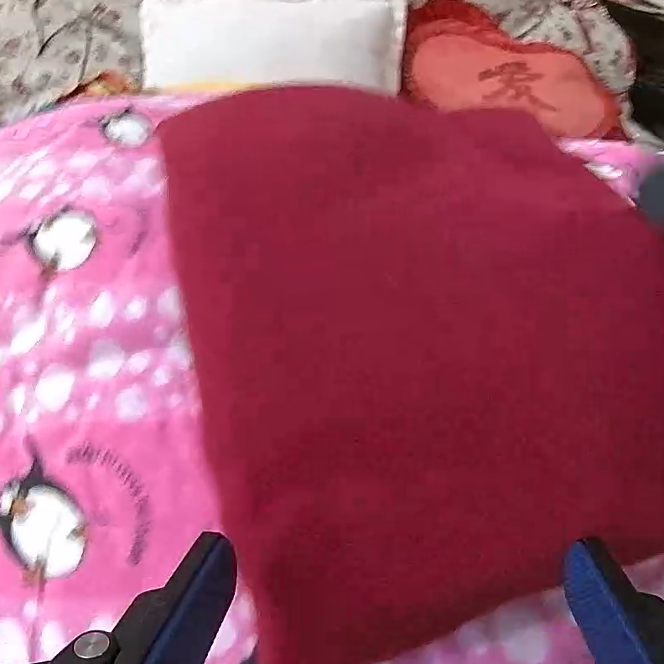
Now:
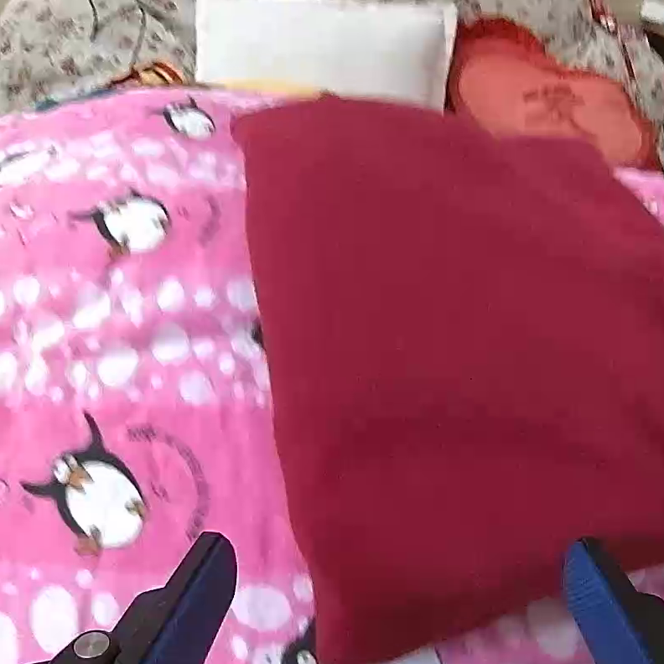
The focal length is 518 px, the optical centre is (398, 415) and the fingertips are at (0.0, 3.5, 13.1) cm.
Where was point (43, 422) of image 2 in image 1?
out of view
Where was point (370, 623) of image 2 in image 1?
[323, 641]
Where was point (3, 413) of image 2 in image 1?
out of view
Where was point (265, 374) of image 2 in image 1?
[196, 383]
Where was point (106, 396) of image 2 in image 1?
[45, 420]
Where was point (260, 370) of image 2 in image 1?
[192, 379]
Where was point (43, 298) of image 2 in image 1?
out of view
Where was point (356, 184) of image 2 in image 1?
[275, 179]
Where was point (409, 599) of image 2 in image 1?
[367, 612]
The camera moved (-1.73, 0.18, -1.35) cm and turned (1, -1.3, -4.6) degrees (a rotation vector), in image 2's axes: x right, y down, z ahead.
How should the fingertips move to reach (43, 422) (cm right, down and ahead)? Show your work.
Same point in image 1: out of view, so can't triangulate
Estimated depth ≈ 17.6 cm
Right of the camera ≈ -14.6 cm
Down from the camera ≈ 0.3 cm
From the fingertips = (right, down, depth) - fingertips = (-14.6, 0.3, 17.6) - (0.0, 3.5, 13.1) = (-14.6, -3.2, 4.5) cm
Between the fingers? no
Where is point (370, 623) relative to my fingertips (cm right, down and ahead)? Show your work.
Same point in image 1: (323, 641)
Lens distortion: too large to triangulate
Estimated depth ≈ 14.1 cm
Right of the camera ≈ -0.8 cm
Down from the camera ≈ 6.0 cm
From the fingertips = (right, down, depth) - fingertips = (-0.8, 6.0, 14.1) - (0.0, 3.5, 13.1) = (-0.8, 2.5, 1.0) cm
Between the fingers? no
